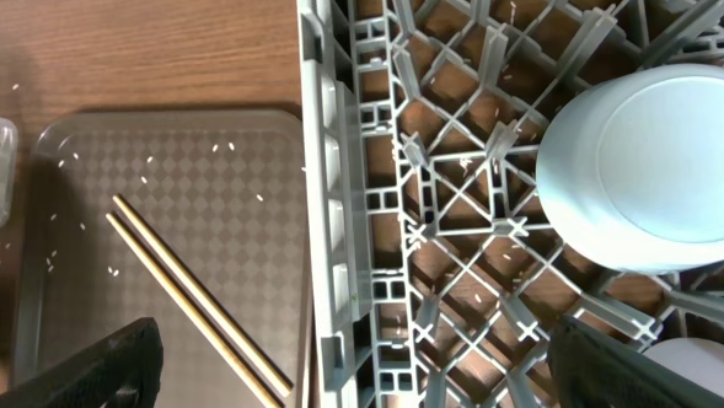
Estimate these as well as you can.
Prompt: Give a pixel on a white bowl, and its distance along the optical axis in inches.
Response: (652, 170), 7.6 inches

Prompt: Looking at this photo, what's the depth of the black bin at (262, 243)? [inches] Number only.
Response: Not found.

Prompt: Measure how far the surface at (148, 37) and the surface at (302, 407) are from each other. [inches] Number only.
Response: 14.4

